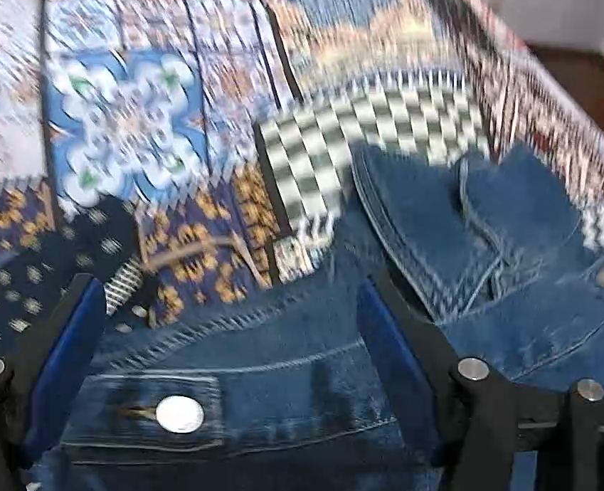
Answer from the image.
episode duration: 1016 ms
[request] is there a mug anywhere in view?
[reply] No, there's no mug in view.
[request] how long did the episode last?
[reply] 1016 ms
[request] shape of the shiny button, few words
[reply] round, flat disc
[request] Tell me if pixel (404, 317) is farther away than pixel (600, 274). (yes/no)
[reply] no
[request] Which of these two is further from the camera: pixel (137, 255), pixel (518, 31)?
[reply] pixel (518, 31)
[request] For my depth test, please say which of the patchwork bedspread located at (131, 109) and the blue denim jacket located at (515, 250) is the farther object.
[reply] patchwork bedspread
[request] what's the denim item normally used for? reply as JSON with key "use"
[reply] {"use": "wearing as clothing"}
